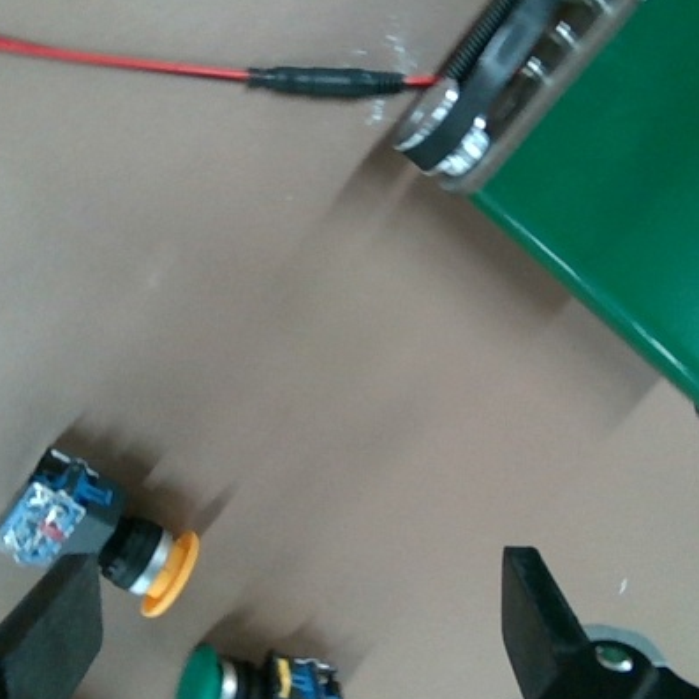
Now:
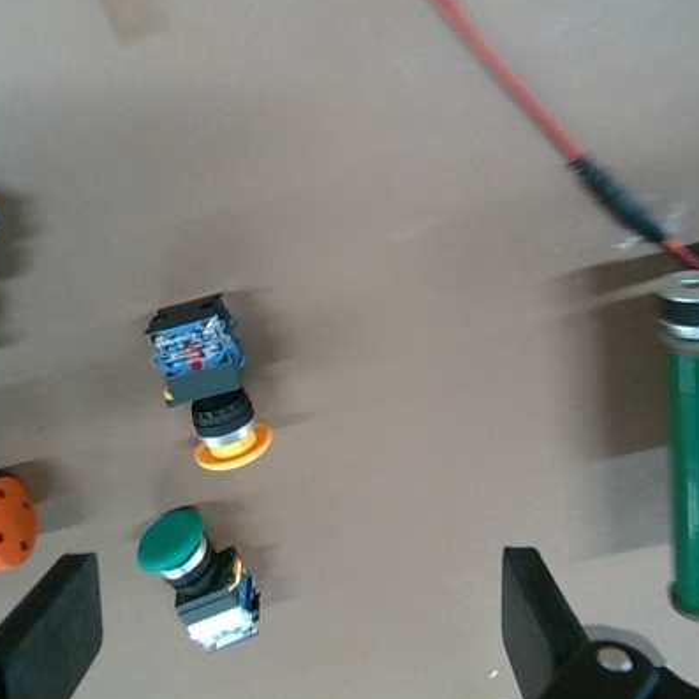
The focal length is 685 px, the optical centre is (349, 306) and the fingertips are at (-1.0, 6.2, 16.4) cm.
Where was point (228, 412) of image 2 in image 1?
[127, 553]
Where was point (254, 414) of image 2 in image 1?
[165, 532]
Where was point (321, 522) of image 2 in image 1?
[331, 570]
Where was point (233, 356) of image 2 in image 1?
[86, 503]
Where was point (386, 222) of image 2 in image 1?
[131, 277]
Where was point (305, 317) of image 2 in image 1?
[144, 409]
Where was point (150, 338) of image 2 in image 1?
out of view
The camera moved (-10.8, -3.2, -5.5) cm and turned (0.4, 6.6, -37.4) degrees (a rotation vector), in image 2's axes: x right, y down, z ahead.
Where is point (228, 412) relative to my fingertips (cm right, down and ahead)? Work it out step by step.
Match in image 1: (127, 553)
Lens distortion: small
Corrected for the turn = (127, 553) rotated by (-0.4, -6.6, 37.4) degrees = (-74, 350)
Shift in x = -74 - 228 = -302 px
Pixels from centre = -74 - 349 = -423 px
Depth = (focal length * move right - pixels from centre * move ahead) / shift = (685 * (-10.8) - (-423) * (-5.5)) / (-302) = (-7398 - 2326.5) / (-302) = -9724.5 / (-302) = 32.2 cm
Right of the camera = (x - centre x) * depth / focal length = (228 - 349) * 32.2 / 685 = -5.7 cm
Down from the camera = (y - centre y) * depth / focal length = (412 - 306) * 32.2 / 685 = 5.0 cm
Offset = (right, down, depth) - fingertips = (-5.7, 5.0, 32.2) - (-1.0, 6.2, 16.4) = (-4.7, -1.2, 15.8) cm
Between the fingers? no
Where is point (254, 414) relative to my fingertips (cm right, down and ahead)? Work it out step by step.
Match in image 1: (165, 532)
Lens distortion: small
Corrected for the turn = (165, 532) rotated by (-0.4, -6.6, 37.4) degrees = (-26, 356)
Shift in x = -26 - 254 = -280 px
Pixels from centre = -26 - 349 = -375 px
Depth = (focal length * move right - pixels from centre * move ahead) / shift = (685 * (-10.8) - (-375) * (-5.5)) / (-280) = (-7398 - 2062.5) / (-280) = -9460.5 / (-280) = 33.8 cm
Right of the camera = (x - centre x) * depth / focal length = (254 - 349) * 33.8 / 685 = -4.7 cm
Down from the camera = (y - centre y) * depth / focal length = (414 - 306) * 33.8 / 685 = 5.3 cm
Offset = (right, down, depth) - fingertips = (-4.7, 5.3, 33.8) - (-1.0, 6.2, 16.4) = (-3.7, -0.9, 17.4) cm
Between the fingers? no
